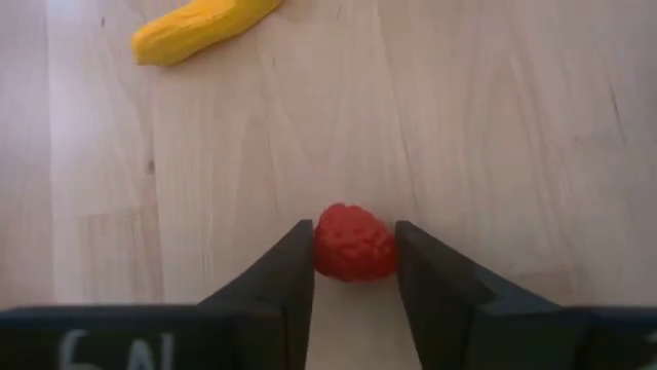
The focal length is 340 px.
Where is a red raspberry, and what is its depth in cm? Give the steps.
Pixel: (354, 247)
Endpoints: (354, 206), (354, 281)
Span in the image = 281 - 206 = 75 px
Actual span ~ 2.2 cm
Depth = focal length * actual span / span in the image = 340 * 2.2 / 75 = 10.0 cm
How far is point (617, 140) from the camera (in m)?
0.103
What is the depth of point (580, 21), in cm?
10.8
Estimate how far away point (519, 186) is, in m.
0.106
